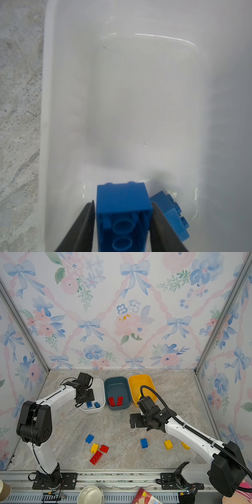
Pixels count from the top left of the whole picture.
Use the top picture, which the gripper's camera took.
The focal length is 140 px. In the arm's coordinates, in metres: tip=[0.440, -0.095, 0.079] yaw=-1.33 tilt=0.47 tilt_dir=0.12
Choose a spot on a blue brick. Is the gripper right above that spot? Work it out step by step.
Blue brick: pixel (125, 209)
Where the gripper would land: (120, 210)
Gap right in the image ≈ 0.001 m
Gap up in the image ≈ 0.010 m
Image right, in the arm's axes = (cos(yaw), sin(yaw)) = (cos(-1.33), sin(-1.33)) = (0.238, -0.971)
Image up, in the arm's axes = (-sin(yaw), cos(yaw)) = (0.971, 0.238)
Move = gap right · image right + gap up · image up = 0.001 · (0.238, -0.971) + 0.010 · (0.971, 0.238) = (0.010, 0.001) m
Target = tip + move = (0.440, -0.095) + (0.010, 0.001) = (0.450, -0.094) m
Distance to move = √(0.010² + 0.001²) = 0.010 m
Lined up (within 0.02 m)? 0.010 < 0.02, so yes
